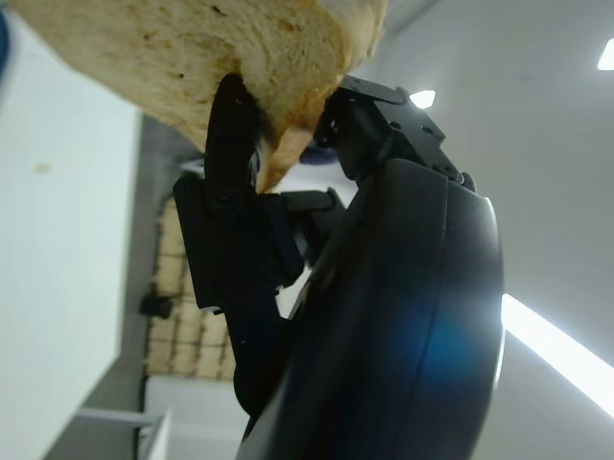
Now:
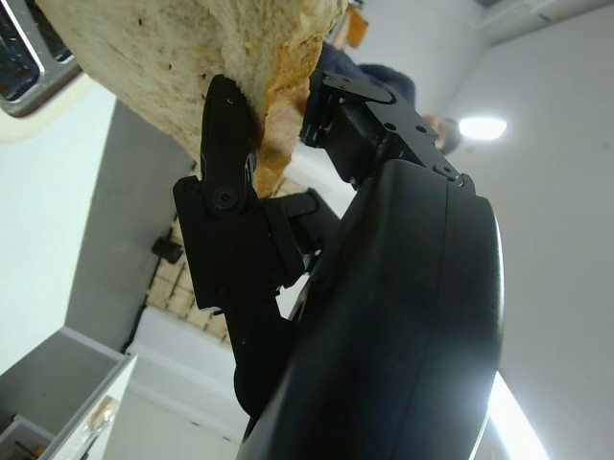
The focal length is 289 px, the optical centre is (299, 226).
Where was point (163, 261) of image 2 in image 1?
[155, 320]
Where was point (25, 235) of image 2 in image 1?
[82, 229]
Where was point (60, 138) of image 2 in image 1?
[102, 117]
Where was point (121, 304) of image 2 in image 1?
[122, 380]
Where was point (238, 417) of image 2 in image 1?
hidden
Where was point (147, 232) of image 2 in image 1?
[130, 293]
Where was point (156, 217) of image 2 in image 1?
[136, 273]
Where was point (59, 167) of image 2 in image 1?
[102, 152]
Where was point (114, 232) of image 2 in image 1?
hidden
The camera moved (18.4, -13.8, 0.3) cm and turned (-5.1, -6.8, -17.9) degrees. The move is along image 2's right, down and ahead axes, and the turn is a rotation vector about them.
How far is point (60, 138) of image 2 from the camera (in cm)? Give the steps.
Same point in image 1: (102, 117)
Lens distortion: small
Without the rotation = (102, 117) rotated by (5.1, 6.8, 17.9) degrees = (185, 45)
Disparity in x = 185 − 60 = 125 px
Pixels from centre = 185 − 299 = -114 px
Depth = (focal length × move right − pixels from centre × move ahead) ÷ disparity = (289 × 18.4 − (-114) × 0.3) ÷ 125 = (5317.6 − (-34.2)) ÷ 125 = 5351.8 ÷ 125 = 42.8 cm
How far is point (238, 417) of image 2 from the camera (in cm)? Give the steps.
Same point in image 1: hidden, so can't triangulate
Depth ≈ 367.7 cm
